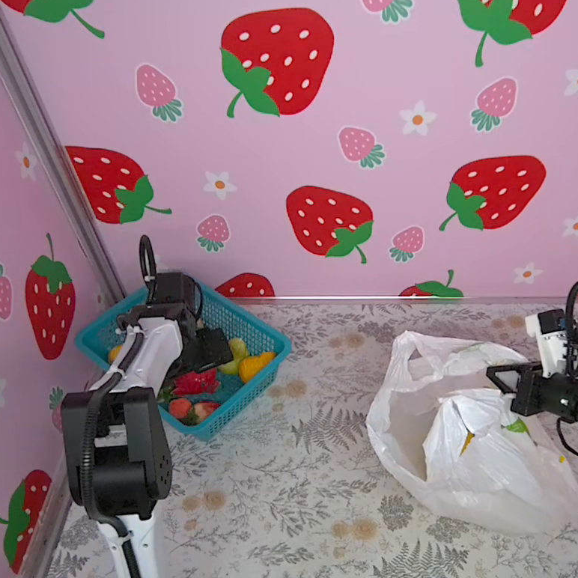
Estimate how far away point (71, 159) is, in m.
1.006
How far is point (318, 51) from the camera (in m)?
0.877
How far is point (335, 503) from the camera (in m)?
0.938
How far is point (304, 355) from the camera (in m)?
1.150
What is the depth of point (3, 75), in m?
0.853
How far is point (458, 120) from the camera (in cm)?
96.4
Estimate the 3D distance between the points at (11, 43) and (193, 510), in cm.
78.9
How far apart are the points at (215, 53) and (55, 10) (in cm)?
23.3
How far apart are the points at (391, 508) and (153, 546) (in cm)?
43.6
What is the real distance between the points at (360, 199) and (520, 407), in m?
0.552
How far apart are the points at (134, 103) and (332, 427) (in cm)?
66.1
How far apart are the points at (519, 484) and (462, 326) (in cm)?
49.5
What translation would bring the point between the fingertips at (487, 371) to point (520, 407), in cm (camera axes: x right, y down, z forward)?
2.2, 4.7, -9.4
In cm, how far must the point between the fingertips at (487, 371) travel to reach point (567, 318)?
15.8
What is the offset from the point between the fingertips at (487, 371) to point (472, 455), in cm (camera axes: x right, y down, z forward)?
-5.1, 10.7, -12.3
